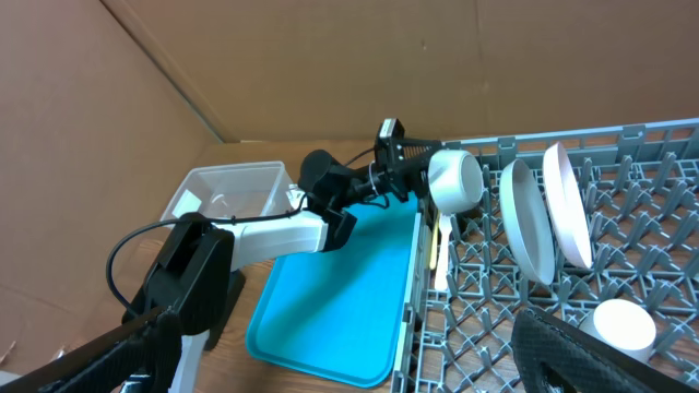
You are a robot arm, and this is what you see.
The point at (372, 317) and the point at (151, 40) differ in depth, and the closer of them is the point at (372, 317).
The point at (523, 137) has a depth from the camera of 62.8 centimetres.
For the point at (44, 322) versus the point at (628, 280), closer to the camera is the point at (628, 280).
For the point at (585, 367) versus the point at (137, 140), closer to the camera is the point at (585, 367).
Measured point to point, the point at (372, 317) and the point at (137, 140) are 83.6 centimetres apart.
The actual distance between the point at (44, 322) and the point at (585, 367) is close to 111.4 centimetres.
